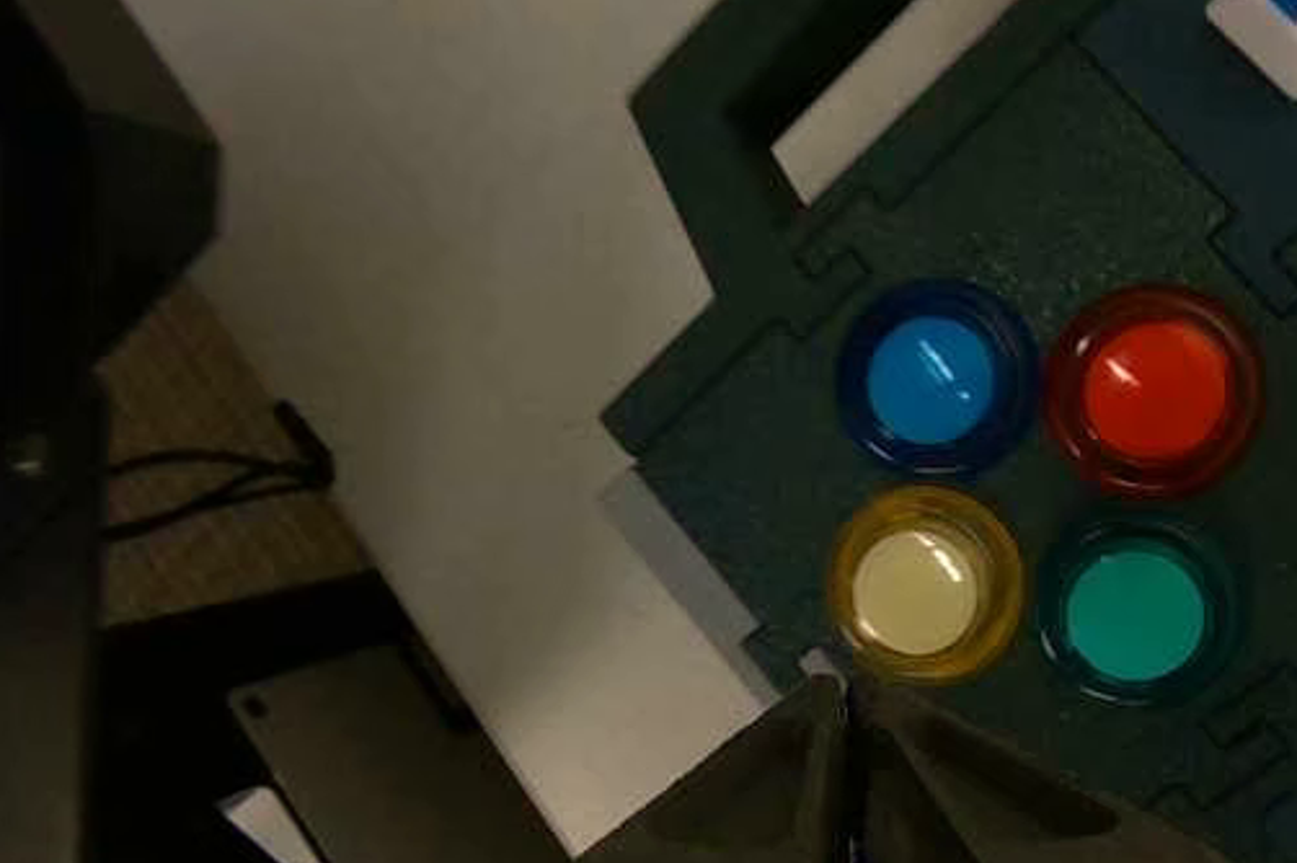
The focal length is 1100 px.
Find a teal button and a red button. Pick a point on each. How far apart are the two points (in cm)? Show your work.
Teal button: at (1130, 613), depth ≈ 16.6 cm
Red button: at (1153, 388), depth ≈ 16.3 cm
Offset across the image ≈ 3.4 cm
Depth offset = 16.6 - 16.3 = 0.3 cm
Straight-line distance = √(offset across the image² + depth offset²) = √(3.4² + 0.3²) = 3.4 cm
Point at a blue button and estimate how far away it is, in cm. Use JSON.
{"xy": [939, 381], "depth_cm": 17.3}
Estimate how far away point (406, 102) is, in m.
0.305
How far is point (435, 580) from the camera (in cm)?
31.1
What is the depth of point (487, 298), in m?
0.301
